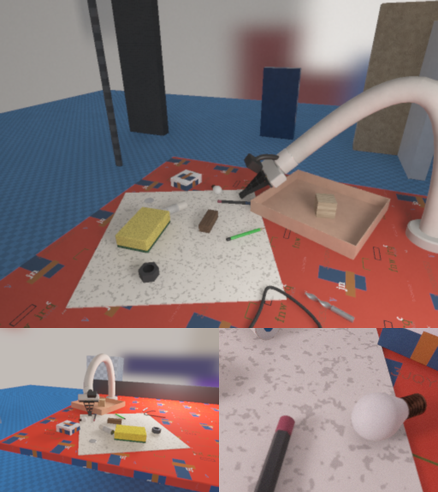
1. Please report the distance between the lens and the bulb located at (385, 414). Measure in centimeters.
10.9
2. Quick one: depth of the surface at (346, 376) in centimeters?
16.0
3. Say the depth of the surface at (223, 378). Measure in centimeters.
14.4
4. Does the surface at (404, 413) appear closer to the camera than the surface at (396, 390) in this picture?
Yes.
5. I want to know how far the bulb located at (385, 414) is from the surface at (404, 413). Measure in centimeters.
1.4
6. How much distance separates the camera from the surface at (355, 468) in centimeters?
11.2
